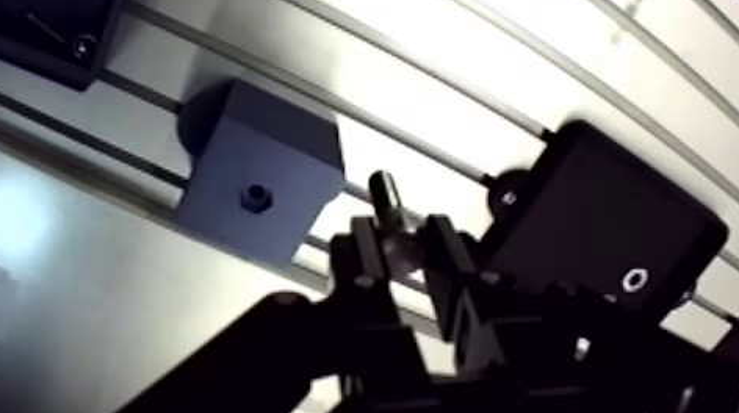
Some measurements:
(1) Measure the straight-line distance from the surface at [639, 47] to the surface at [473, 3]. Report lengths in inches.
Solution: 5.0 in
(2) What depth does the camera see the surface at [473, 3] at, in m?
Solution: 0.367 m
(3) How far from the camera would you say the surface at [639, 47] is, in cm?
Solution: 38.4 cm
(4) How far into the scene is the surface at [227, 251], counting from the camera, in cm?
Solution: 42.0 cm
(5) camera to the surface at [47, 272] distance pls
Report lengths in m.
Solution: 0.414 m
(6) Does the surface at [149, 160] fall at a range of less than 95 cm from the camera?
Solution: yes
